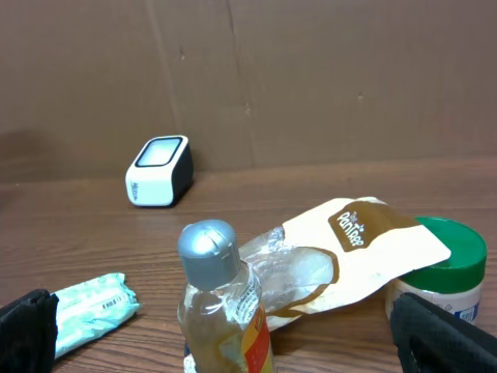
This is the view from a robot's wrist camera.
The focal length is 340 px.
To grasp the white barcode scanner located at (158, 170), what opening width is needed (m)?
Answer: about 0.116 m
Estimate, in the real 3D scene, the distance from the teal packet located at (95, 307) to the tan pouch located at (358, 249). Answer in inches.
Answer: about 10.4 in
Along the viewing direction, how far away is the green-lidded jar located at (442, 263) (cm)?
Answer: about 23.1 cm
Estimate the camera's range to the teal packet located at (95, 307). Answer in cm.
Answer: about 34.3 cm
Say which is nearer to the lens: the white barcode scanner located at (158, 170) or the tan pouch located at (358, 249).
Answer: the tan pouch
